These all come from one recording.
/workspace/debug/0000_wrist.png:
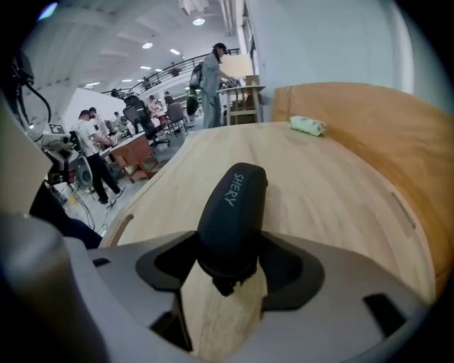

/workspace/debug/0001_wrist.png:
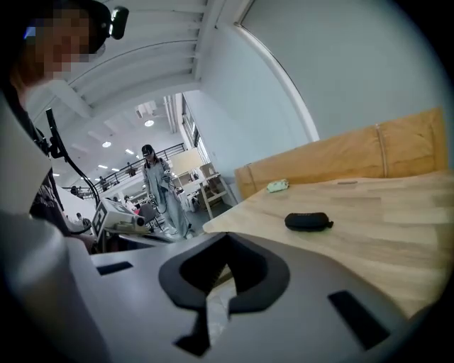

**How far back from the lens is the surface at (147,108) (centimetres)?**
362.5 centimeters

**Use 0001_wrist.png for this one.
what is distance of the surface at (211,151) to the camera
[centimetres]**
237.8 centimeters

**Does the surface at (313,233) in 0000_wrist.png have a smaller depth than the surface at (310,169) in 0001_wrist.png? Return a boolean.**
true

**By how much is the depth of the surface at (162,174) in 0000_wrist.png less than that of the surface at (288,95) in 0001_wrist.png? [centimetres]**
28.2 centimeters

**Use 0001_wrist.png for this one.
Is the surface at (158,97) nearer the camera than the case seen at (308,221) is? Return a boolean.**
false

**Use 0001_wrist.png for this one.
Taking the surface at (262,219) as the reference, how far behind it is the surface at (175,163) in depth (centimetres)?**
254.8 centimeters

